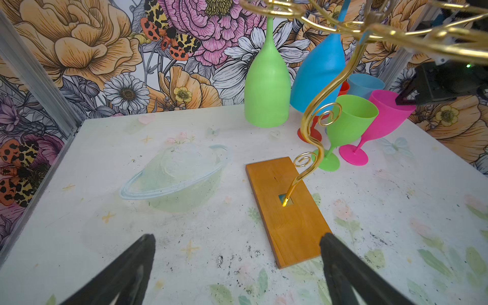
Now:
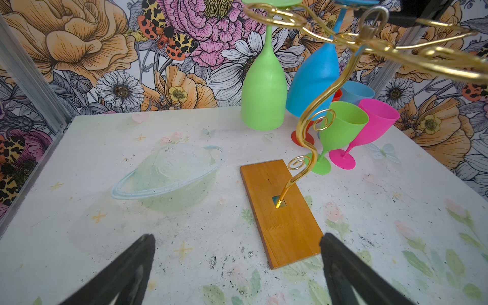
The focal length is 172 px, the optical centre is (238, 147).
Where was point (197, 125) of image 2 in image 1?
[202, 125]
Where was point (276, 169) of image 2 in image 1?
[282, 167]
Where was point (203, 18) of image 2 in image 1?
[204, 17]
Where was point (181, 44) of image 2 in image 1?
[184, 44]
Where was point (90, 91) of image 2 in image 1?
[98, 95]
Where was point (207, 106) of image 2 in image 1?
[212, 106]
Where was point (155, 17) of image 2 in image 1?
[157, 19]
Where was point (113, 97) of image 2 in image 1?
[120, 100]
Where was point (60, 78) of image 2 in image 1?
[69, 84]
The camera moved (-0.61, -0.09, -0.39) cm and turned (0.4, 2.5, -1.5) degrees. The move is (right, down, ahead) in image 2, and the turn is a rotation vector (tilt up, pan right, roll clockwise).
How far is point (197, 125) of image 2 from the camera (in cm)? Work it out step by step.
Match in image 1: (202, 125)
Lens distortion: small
Without the rotation = (202, 125) rotated by (-0.4, -2.5, 1.5) degrees = (195, 125)
Shift in x = 195 − 197 = -2 px, too small to triangulate
Depth ≈ 55.5 cm
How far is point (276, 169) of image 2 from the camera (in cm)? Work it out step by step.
Match in image 1: (282, 167)
Lens distortion: small
Without the rotation = (282, 167) rotated by (-0.4, -2.5, 1.5) degrees = (274, 169)
Shift in x = 274 − 276 = -2 px, too small to triangulate
Depth ≈ 43.9 cm
